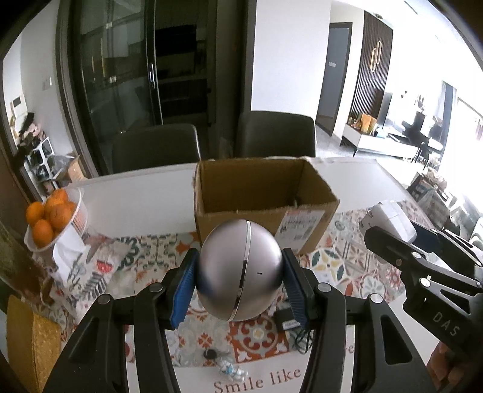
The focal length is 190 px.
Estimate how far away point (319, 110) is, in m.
3.195
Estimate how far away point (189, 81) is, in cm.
247.9
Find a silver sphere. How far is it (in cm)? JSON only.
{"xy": [238, 279], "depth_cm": 9.2}
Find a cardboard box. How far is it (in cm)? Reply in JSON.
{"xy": [284, 195], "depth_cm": 44.6}
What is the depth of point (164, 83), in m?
2.401
